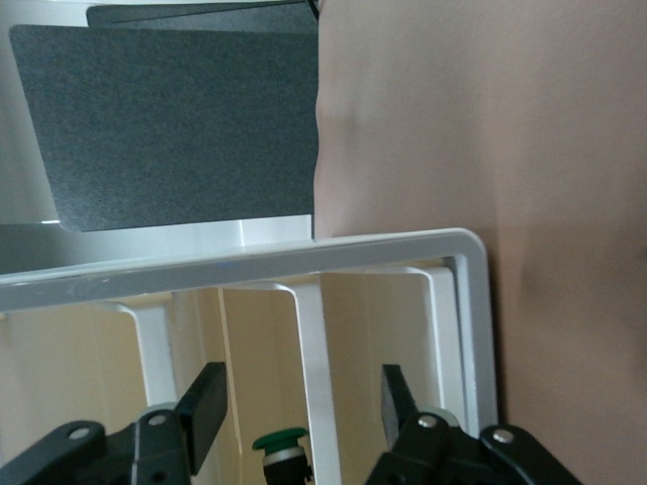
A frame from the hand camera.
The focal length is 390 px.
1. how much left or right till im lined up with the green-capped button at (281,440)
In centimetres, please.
Approximately 1.6 cm to the left.
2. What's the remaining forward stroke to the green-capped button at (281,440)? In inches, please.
About 2.2 in along the axis.
